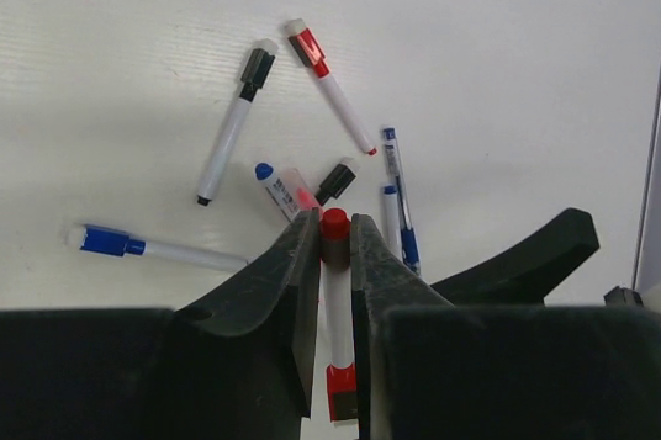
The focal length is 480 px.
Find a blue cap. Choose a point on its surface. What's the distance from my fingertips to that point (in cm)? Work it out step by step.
Where the fingertips would meet: at (335, 222), depth: about 14.9 cm
Blue cap: at (109, 242), depth: about 26.8 cm
Forward = object depth - fingertip depth = 26.8 - 14.9 = 11.9 cm
Right of the fingertips: about -13.2 cm
Down from the fingertips: about 2.4 cm
Distance = sqrt(forward^2 + right^2 + down^2) = sqrt(11.9^2 + (-13.2)^2 + 2.4^2) = 17.9 cm
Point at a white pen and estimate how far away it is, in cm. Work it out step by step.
Pixel: (262, 57)
Edges: (199, 203), (269, 39)
Span in pixels = sqrt((269 - 199)^2 + (203 - 39)^2) = 178 px
True span: about 11.2 cm
Depth = focal length * true span / span in pixels = 480 * 11.2 / 178 = 30.2 cm
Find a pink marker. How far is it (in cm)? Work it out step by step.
Pixel: (303, 42)
Edges: (291, 21), (371, 154)
Span in pixels = sqrt((371 - 291)^2 + (154 - 21)^2) = 155 px
True span: about 11.1 cm
Depth = focal length * true span / span in pixels = 480 * 11.1 / 155 = 34.4 cm
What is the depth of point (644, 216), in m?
0.61
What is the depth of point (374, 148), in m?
0.36
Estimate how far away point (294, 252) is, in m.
0.11
